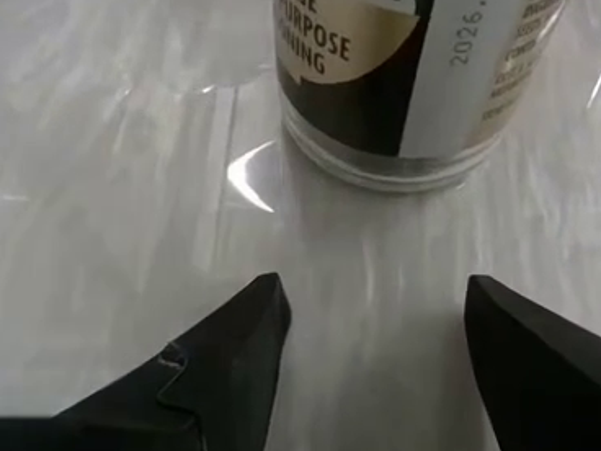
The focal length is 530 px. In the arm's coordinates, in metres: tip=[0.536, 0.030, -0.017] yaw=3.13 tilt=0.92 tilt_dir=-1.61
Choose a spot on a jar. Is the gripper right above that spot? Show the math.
Jar: pixel (427, 46)
Where the gripper would land: (383, 319)
Error right in the picture ~ 0.003 m
Error up in the picture ~ 0.027 m
Picture right, in the arm's axes = (cos(yaw), sin(yaw)) = (cos(3.13), sin(3.13)) = (-1.000, 0.012)
Picture up, in the arm's axes = (-sin(yaw), cos(yaw)) = (-0.012, -1.000)
Move = error right * picture right + error up * picture up = 0.003 * (-1.000, 0.012) + 0.027 * (-0.012, -1.000) = (-0.003, -0.027) m
New position = tip + move = (0.536, 0.030) + (-0.003, -0.027) = (0.533, 0.003) m
Distance to move = sqrt((-0.003)**2 + (-0.027)**2) = 0.027 m
Lined up (within 0.02 m)? 0.027 >= 0.02, so no
